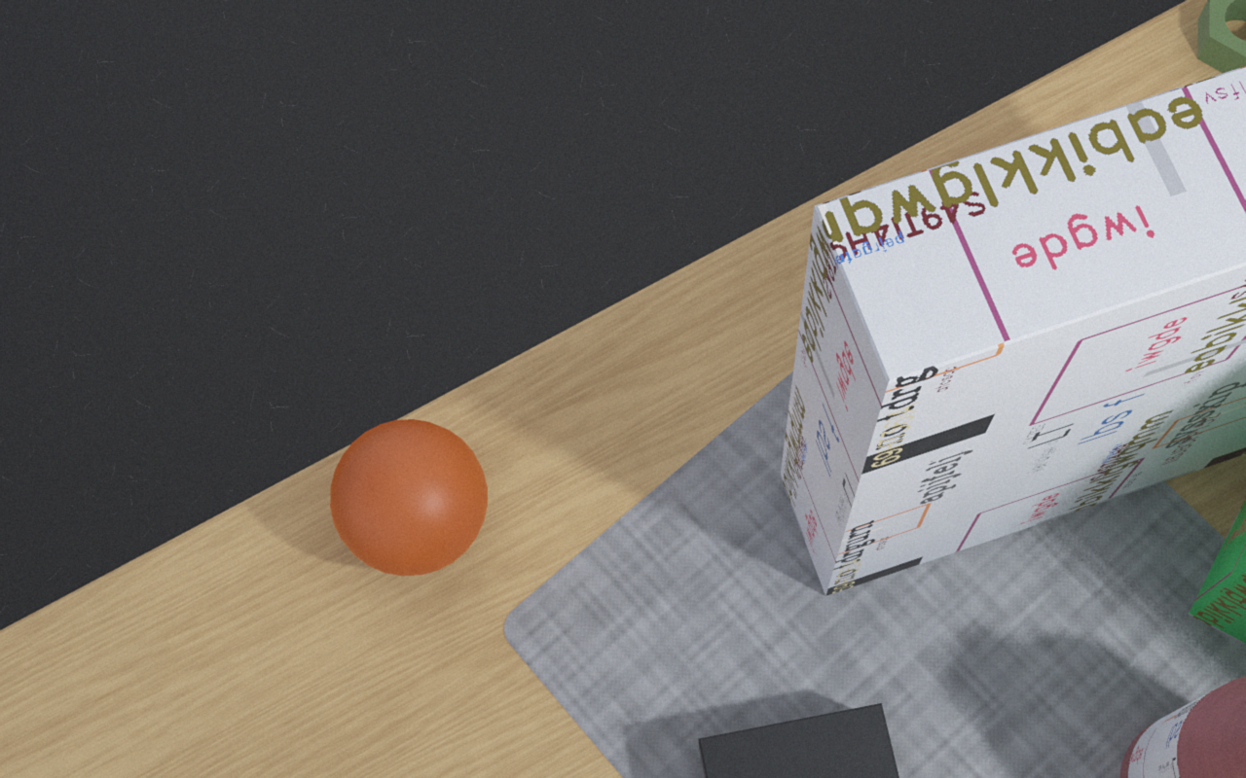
The depth of the ball at (408,497) is 65.4 cm.
As the crow flies, the ball at (408,497) to the point at (1048,514) is 27.1 cm.
The camera sees the point at (201,97) at a depth of 171.0 cm.
